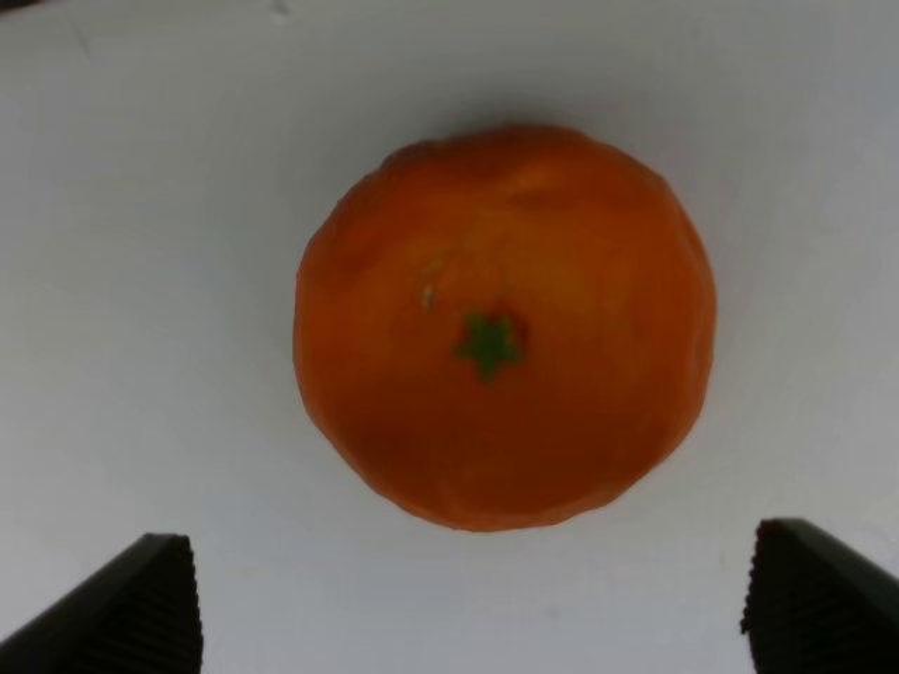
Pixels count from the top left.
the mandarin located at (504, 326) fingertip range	3.4 centimetres
